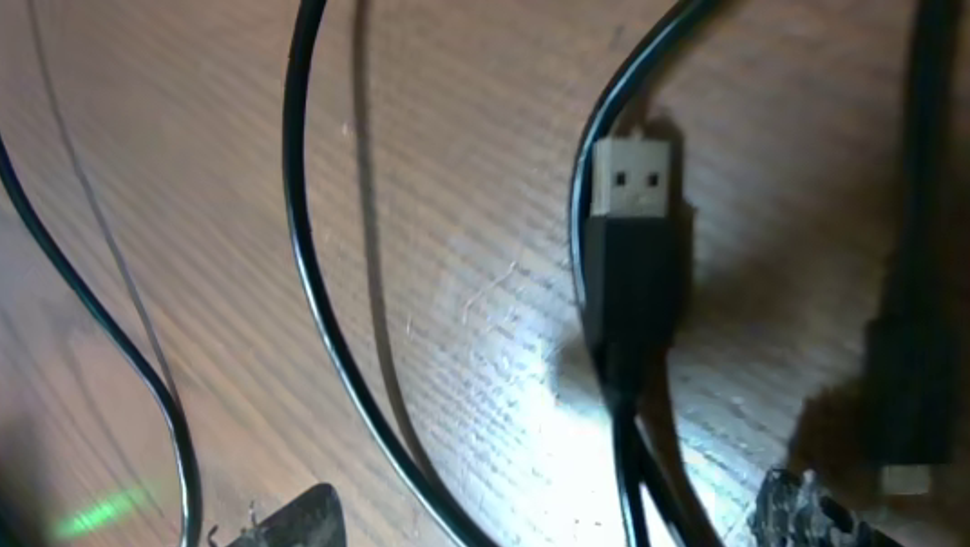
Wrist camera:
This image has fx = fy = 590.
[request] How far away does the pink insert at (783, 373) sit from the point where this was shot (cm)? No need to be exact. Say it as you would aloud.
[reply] not found
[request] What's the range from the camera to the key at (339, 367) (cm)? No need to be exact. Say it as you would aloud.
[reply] not found
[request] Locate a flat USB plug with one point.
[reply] (636, 201)
